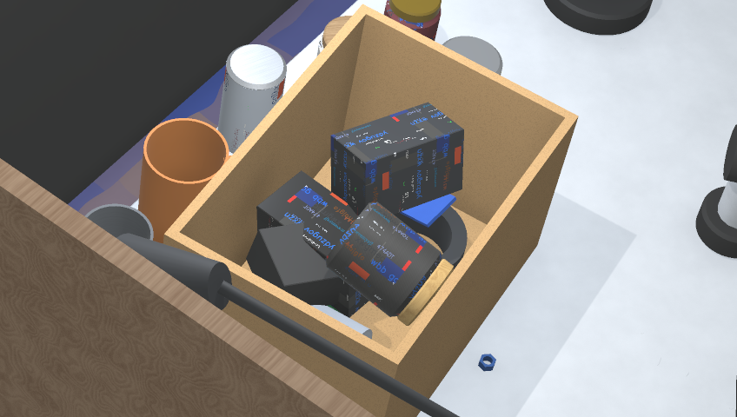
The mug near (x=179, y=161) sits 2.44 meters from the camera.
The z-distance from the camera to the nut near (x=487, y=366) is 2.37 meters.
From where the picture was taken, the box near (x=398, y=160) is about 2.25 meters away.
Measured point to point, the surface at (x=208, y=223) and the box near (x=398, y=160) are 0.20 meters apart.
